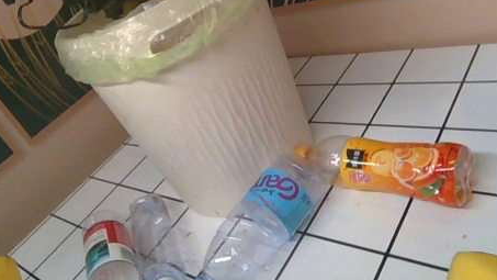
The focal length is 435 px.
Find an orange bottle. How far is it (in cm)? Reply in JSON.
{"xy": [405, 168], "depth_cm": 44.5}
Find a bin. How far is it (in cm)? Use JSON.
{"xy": [203, 125], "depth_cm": 49.8}
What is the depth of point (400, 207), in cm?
47.5
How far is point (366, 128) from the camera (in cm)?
61.3
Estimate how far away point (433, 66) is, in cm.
65.9
